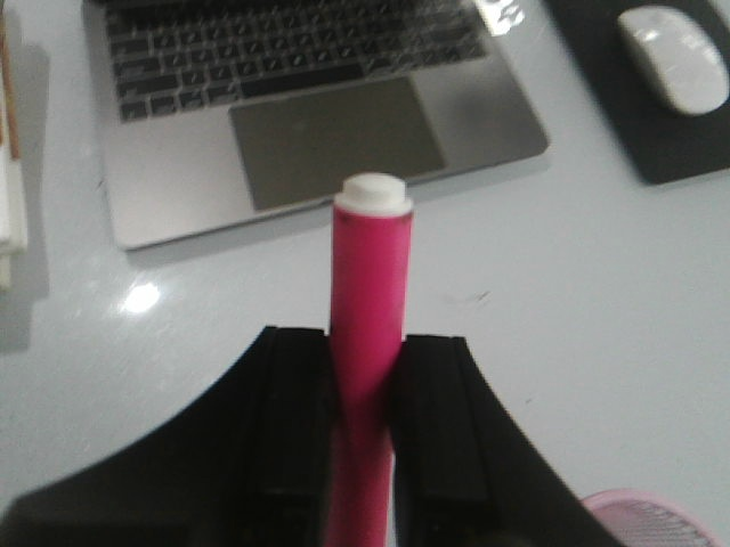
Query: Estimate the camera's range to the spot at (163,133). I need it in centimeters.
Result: 37.6
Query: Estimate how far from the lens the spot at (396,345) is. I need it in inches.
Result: 4.2
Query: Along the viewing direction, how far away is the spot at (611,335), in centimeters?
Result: 35.8
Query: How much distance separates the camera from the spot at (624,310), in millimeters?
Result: 368
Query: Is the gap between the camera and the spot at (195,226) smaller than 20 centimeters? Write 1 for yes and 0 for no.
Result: 0
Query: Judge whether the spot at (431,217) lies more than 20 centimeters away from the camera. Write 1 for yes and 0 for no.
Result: 1
